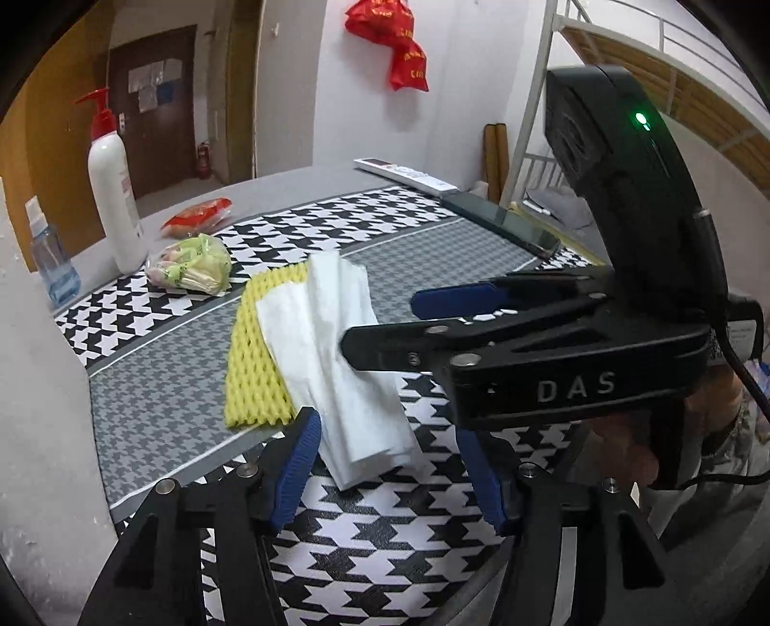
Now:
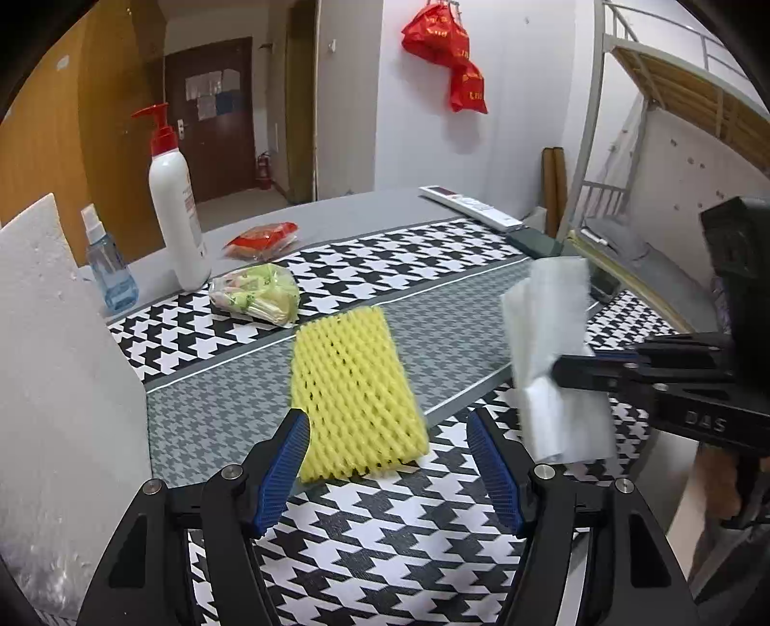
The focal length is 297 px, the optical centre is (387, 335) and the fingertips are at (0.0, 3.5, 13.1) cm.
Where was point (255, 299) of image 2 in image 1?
[188, 270]
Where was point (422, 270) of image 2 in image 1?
[354, 233]
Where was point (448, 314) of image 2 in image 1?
[380, 271]
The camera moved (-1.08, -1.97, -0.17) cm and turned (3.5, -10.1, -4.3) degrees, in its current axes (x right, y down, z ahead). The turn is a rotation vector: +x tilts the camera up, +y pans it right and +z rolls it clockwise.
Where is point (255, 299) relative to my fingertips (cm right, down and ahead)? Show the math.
In image 1: (188, 270)
Lens distortion: too large to triangulate
Depth by eye ≈ 21.7 cm
Right of the camera ≈ -10.4 cm
Down from the camera ≈ -2.8 cm
From the fingertips = (right, down, depth) - fingertips = (-10.4, -2.8, 21.7) - (0.0, 3.5, 13.1) = (-10.4, -6.3, 8.6) cm
Would closing now pinch that exact spot? no
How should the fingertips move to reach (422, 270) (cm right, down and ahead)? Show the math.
In image 1: (354, 233)
Lens distortion: too large to triangulate
Depth by eye ≈ 29.9 cm
Right of the camera ≈ 3.6 cm
Down from the camera ≈ -6.7 cm
From the fingertips = (right, down, depth) - fingertips = (3.6, -6.7, 29.9) - (0.0, 3.5, 13.1) = (3.6, -10.2, 16.8) cm
Would closing now pinch that exact spot? no
